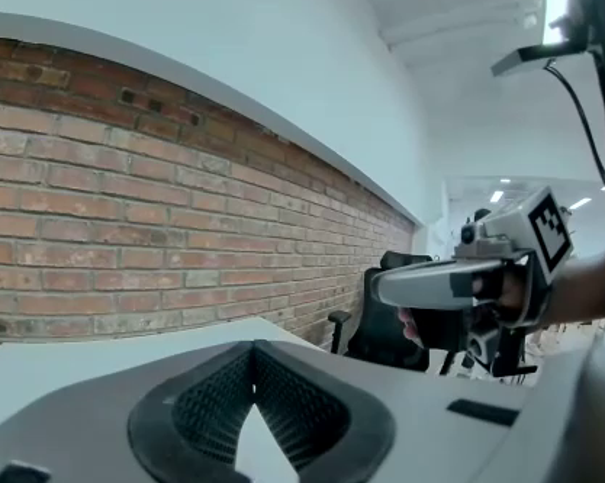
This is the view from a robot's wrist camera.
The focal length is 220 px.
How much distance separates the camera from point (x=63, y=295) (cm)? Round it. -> 29 cm
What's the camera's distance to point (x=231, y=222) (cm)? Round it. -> 65 cm
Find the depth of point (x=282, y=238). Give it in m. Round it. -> 0.85 m
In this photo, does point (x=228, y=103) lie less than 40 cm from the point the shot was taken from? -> nope
